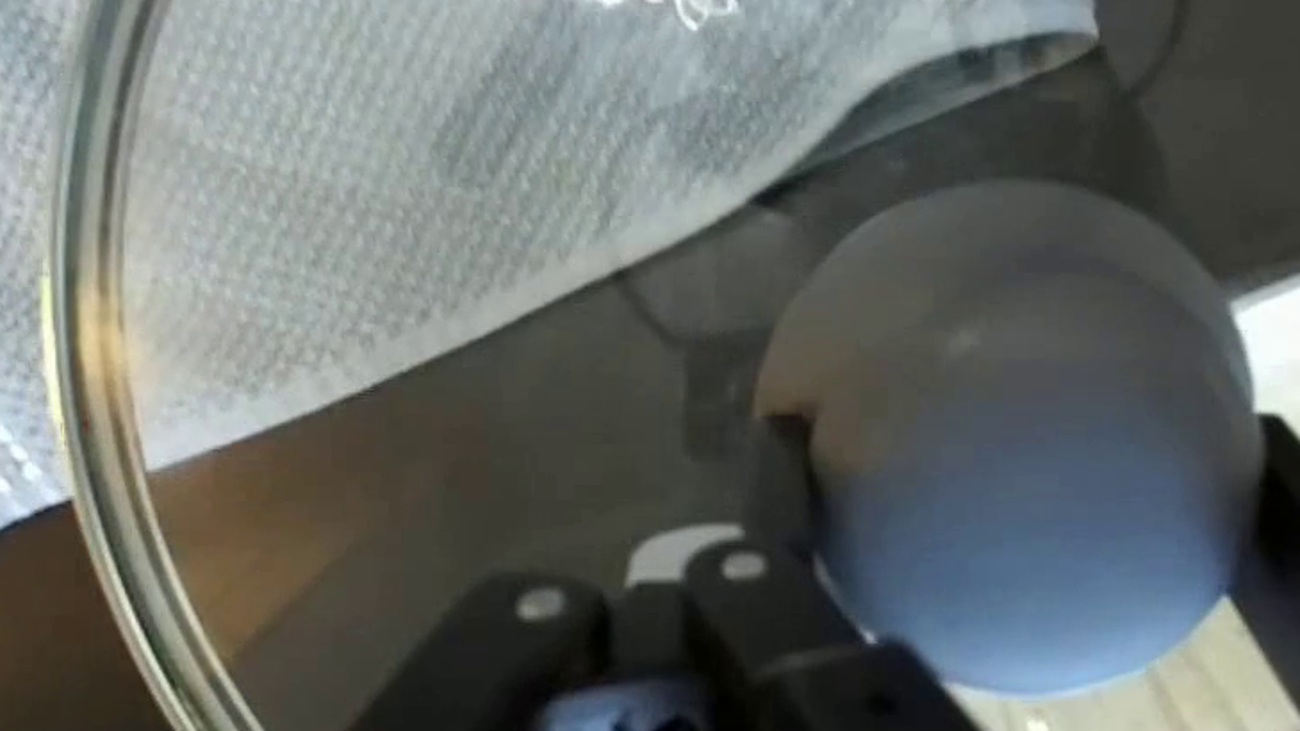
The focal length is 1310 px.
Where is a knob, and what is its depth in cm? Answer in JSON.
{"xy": [1033, 434], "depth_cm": 14.4}
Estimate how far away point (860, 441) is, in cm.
14.8
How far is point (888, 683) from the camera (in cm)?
9.9
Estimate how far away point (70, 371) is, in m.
0.196
